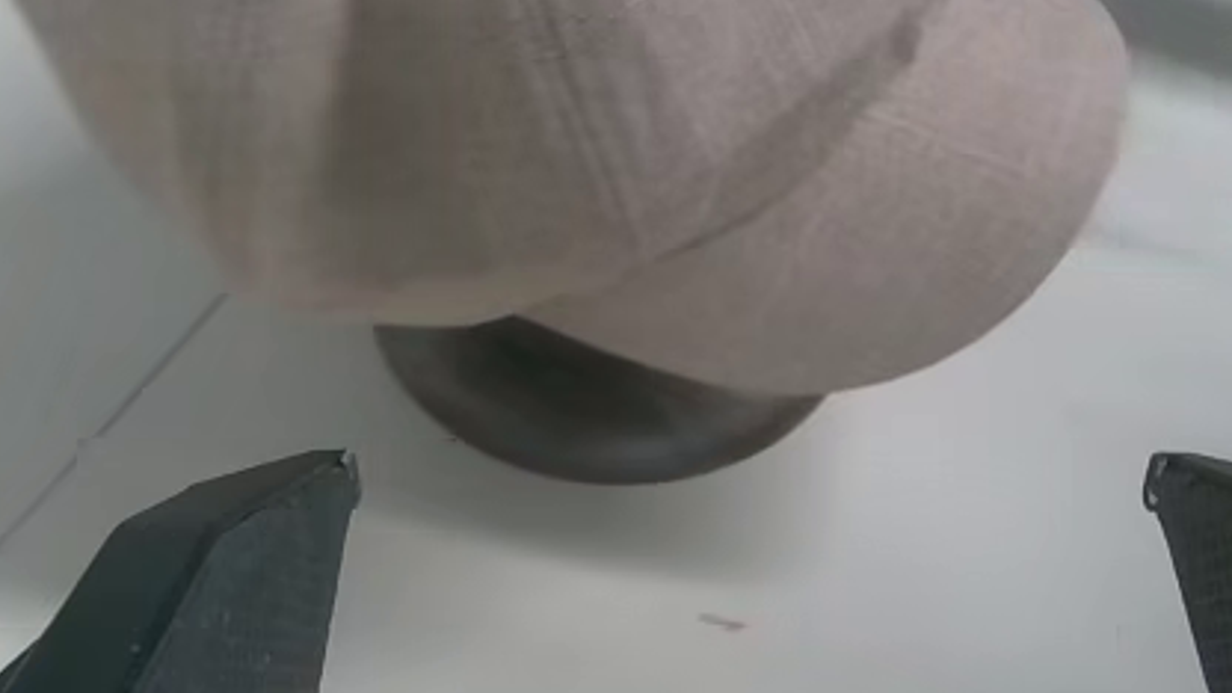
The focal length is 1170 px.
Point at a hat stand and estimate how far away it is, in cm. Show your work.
Pixel: (522, 392)
Opposite edges: (385, 359), (754, 455)
Apparent size = √((754 - 385)² + (455 - 359)²) = 381 px
Physical size ≈ 11.8 cm
Depth = focal length · physical size / apparent size = 1170 · 11.8 / 381 = 36.2 cm
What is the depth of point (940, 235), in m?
0.223
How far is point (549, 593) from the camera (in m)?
0.327
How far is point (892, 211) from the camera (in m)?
0.216
